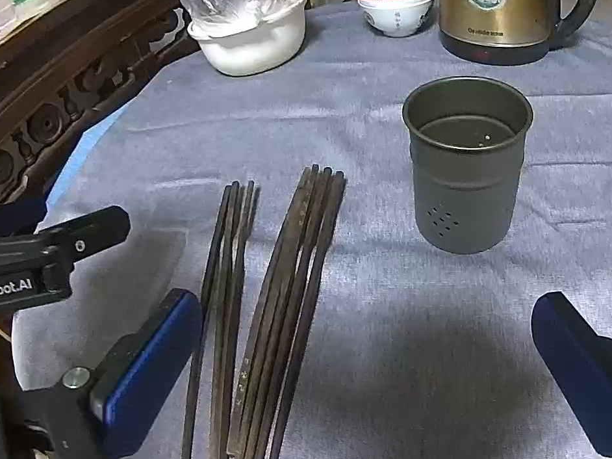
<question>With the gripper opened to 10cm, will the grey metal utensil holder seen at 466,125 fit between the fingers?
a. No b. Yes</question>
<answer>b.</answer>
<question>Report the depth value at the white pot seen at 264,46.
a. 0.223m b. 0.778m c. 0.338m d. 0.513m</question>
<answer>d.</answer>
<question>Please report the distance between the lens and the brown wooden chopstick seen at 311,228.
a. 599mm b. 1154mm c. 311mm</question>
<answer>c.</answer>
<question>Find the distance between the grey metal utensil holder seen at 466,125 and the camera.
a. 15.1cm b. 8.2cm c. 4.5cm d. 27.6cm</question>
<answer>d.</answer>
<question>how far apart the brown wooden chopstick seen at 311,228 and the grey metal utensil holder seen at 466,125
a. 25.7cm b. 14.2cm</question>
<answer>b.</answer>
